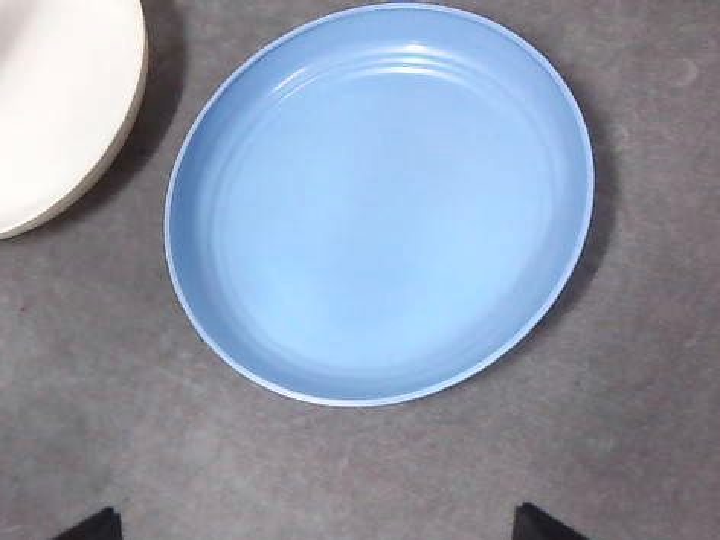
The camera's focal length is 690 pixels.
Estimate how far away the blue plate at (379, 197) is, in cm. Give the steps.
True span: about 19.9 cm
Edge pixels: (195, 327), (563, 81)
Span in the image = sqrt((563 - 195)^2 + (327 - 81)^2) = 443 px
Distance from the camera = focal length * true span / span in the image = 690 * 19.9 / 443 = 31.0 cm
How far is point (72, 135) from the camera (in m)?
0.395
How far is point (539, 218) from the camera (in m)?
0.312
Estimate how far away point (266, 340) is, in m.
0.333
